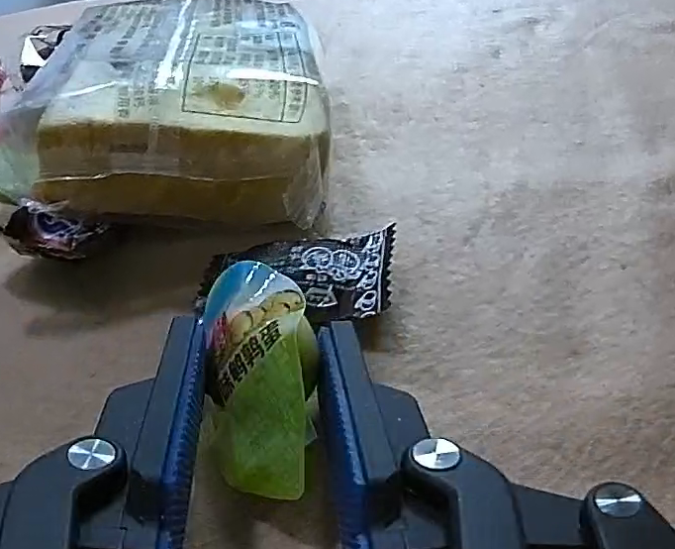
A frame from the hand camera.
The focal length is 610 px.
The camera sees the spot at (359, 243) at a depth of 6.1 inches.
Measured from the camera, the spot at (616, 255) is 6.0 inches away.
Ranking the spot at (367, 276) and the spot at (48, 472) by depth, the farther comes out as the spot at (367, 276).
